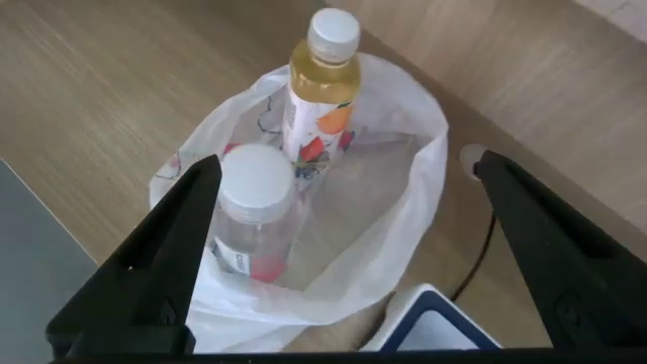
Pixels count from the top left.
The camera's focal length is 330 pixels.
**Which is closer to where the photo was taken from, the spot at x=201, y=300 or the spot at x=471, y=224?**
That would be the spot at x=201, y=300.

**Which is closer to where the photo was taken from, the spot at x=38, y=225 or the spot at x=123, y=80?**
That would be the spot at x=38, y=225.

**Which is closer to where the photo was taken from, the spot at x=49, y=47 or the spot at x=141, y=186?**
That would be the spot at x=141, y=186.

**Could you estimate how far the spot at x=29, y=157 is from the camera? No need to be exact.**
0.32 m from the camera.

**How far is the spot at x=38, y=225 from the spot at x=201, y=300? No need to be exact.**
Around 0.17 m, point to point.

